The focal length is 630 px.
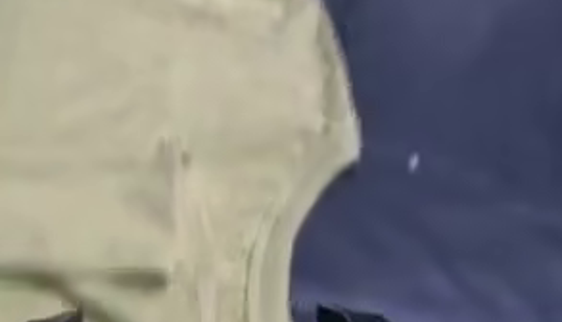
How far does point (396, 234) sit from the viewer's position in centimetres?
33.2

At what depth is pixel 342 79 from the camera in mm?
403

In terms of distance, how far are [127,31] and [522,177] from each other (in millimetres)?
254

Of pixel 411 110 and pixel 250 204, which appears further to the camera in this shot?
pixel 411 110

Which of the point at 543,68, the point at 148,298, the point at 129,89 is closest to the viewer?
the point at 148,298

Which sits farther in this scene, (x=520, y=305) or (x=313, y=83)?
(x=313, y=83)

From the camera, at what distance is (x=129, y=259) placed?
0.968 feet

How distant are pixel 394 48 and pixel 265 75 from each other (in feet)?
0.296

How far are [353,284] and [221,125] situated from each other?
118mm

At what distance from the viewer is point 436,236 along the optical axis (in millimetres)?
334

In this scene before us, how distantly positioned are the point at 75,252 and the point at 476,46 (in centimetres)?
29.0

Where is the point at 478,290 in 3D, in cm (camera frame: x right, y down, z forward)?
(9.1, 6.1, 31.7)

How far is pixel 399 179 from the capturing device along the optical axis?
0.357m

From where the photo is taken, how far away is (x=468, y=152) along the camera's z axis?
37.5 centimetres

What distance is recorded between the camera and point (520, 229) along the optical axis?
343 millimetres

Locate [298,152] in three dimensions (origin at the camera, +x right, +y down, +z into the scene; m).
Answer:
(0.008, -0.005, 0.358)

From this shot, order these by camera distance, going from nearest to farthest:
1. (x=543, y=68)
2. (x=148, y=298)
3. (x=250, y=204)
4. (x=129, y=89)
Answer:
(x=148, y=298) < (x=250, y=204) < (x=129, y=89) < (x=543, y=68)

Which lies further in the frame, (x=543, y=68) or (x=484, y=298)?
(x=543, y=68)

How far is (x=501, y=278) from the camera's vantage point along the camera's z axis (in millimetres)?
322

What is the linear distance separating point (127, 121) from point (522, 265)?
0.220m

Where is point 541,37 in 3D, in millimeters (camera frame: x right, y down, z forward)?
(167, -81, 449)

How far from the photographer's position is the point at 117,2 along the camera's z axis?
0.433m

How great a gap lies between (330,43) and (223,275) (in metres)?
0.188
